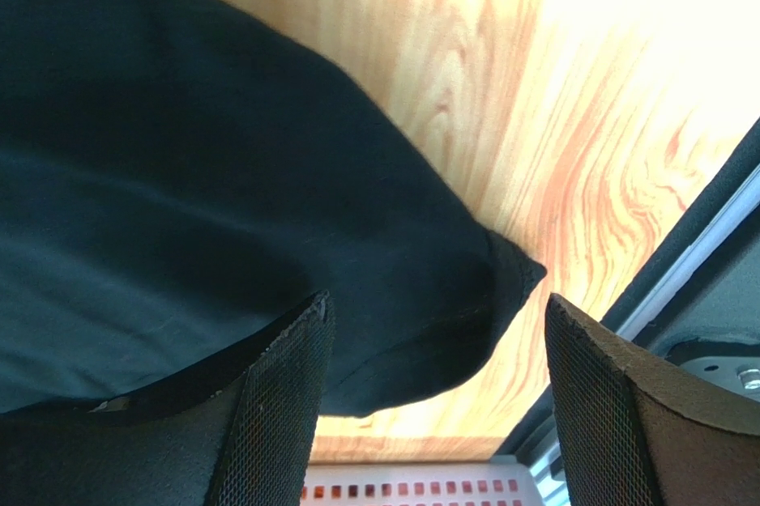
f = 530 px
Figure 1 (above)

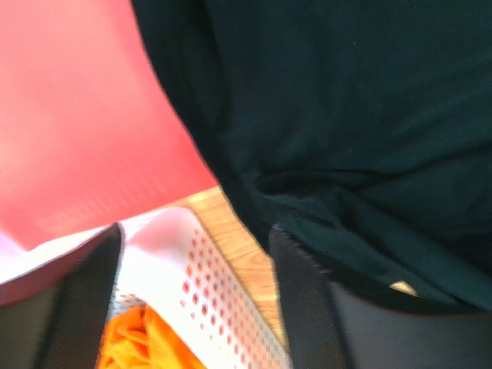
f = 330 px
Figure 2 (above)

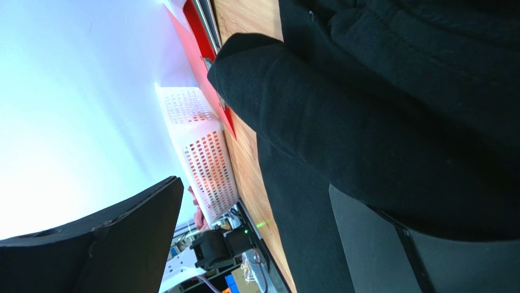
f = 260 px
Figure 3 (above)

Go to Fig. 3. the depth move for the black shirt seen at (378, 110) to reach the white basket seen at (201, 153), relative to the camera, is farther
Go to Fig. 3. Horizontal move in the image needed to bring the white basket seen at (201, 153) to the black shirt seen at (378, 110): right.
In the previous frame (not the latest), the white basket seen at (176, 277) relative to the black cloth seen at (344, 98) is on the left.
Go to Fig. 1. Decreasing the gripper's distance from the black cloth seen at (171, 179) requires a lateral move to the left.
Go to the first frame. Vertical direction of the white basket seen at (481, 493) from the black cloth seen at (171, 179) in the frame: down
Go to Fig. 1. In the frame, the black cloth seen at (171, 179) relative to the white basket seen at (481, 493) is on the left.
